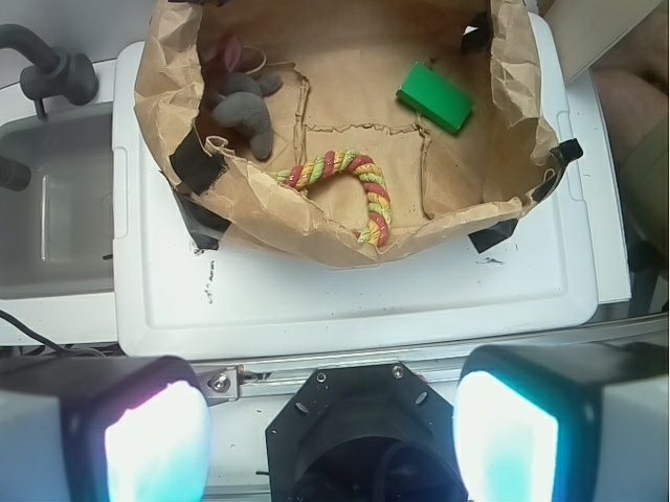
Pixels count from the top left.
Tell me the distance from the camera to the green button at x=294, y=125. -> I can't answer that: there isn't a green button in the photo.
Find the real distance, not the image one, between point x=450, y=43 and the gray sink-like basin at x=52, y=209. -> 0.435 m
